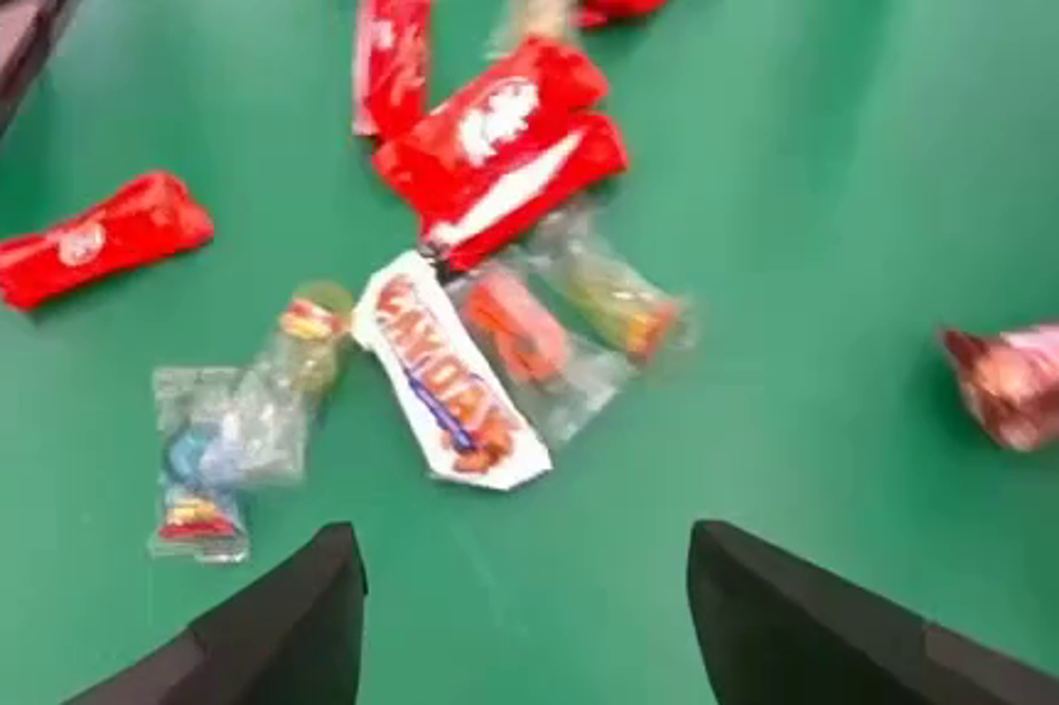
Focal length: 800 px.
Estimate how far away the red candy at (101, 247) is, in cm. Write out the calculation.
True size ≈ 2.6 cm
Edges: (87, 209), (110, 271)
Apparent size = √((110 - 87)² + (271 - 209)²) = 66 px
Depth = focal length × true size / apparent size = 800 × 2.6 / 66 = 31.5 cm
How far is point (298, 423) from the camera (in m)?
0.29
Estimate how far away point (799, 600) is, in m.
0.08
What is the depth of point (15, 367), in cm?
31.9
